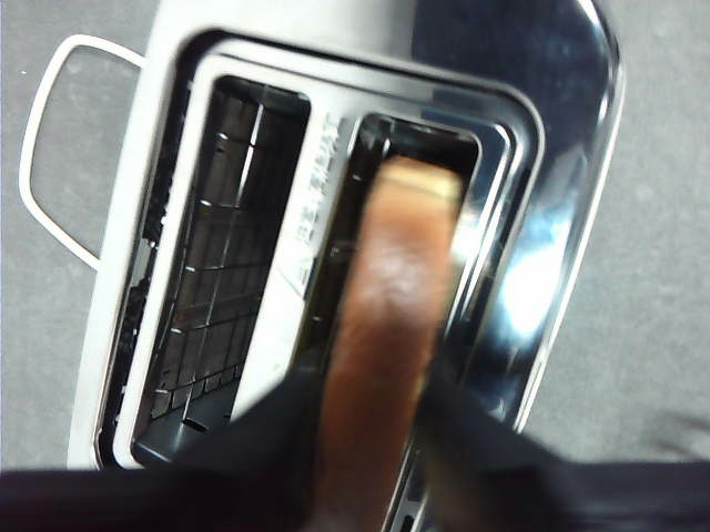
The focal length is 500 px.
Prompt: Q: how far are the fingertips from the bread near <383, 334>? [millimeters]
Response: My estimate: 39 mm.

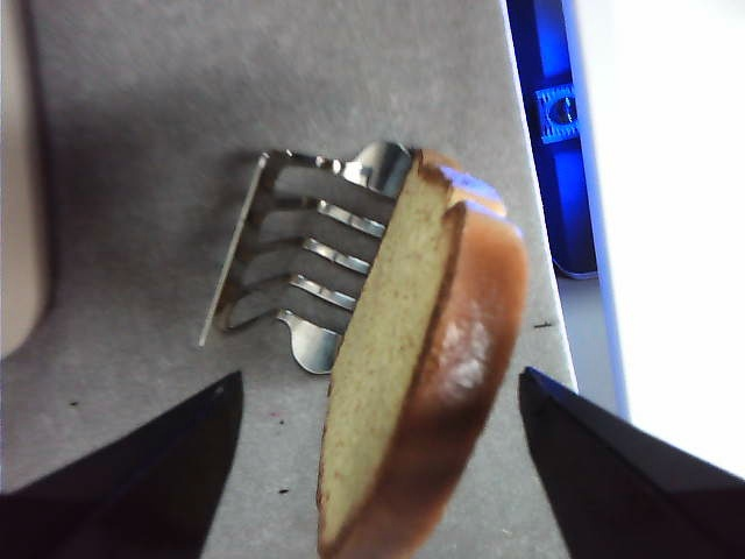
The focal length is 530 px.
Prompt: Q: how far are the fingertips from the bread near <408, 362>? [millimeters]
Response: My estimate: 27 mm.

